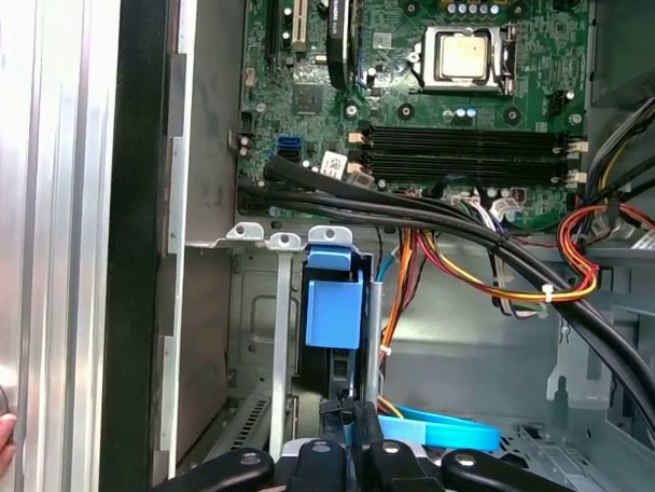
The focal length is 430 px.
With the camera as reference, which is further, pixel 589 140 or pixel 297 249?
pixel 589 140

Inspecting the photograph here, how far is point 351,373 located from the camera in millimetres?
173

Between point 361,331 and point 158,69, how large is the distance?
0.128m

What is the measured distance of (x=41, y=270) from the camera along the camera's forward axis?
0.337 meters

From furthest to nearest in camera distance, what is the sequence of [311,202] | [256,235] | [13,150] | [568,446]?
[13,150]
[568,446]
[311,202]
[256,235]

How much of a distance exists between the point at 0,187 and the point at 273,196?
247 mm

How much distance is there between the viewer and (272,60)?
30.6cm

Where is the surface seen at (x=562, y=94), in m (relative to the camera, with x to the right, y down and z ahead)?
(0.162, -0.104, 0.294)

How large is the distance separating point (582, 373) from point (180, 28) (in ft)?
0.929

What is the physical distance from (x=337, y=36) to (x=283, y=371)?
0.605 ft

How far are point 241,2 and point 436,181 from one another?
0.622 feet

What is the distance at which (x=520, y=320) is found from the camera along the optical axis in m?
0.320

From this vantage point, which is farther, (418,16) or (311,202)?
(418,16)

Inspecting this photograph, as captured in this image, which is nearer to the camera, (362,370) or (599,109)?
(362,370)

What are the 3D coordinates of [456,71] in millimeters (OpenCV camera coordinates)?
(91, -123, 301)

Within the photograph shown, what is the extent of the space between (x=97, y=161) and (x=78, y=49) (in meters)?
0.091

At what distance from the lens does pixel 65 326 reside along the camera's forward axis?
1.109ft

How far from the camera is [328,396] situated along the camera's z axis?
0.565 feet

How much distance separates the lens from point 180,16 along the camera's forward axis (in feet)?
0.529

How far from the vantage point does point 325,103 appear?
0.310 meters

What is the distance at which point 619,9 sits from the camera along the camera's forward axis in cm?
28.4

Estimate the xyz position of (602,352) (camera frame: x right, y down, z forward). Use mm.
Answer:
(137, 53, 211)

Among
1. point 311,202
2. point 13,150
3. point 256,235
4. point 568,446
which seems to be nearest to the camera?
point 256,235
